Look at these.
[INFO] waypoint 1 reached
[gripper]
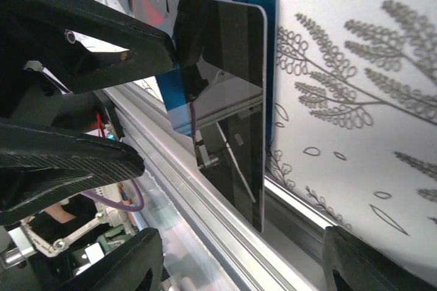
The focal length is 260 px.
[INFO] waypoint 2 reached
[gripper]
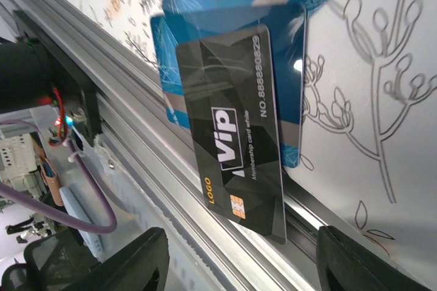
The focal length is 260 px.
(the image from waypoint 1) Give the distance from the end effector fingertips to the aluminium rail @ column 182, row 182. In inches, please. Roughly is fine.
4
